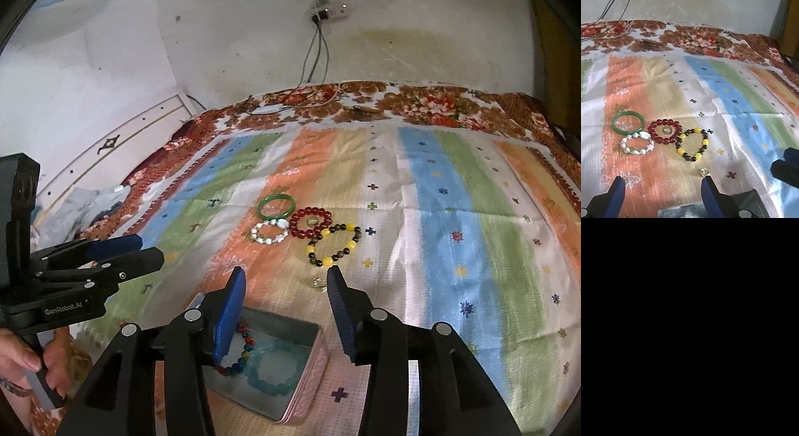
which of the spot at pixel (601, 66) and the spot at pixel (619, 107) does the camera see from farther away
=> spot at pixel (601, 66)
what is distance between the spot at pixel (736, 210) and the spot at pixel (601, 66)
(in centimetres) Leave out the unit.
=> 60.6
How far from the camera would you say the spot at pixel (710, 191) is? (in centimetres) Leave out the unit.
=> 9.8
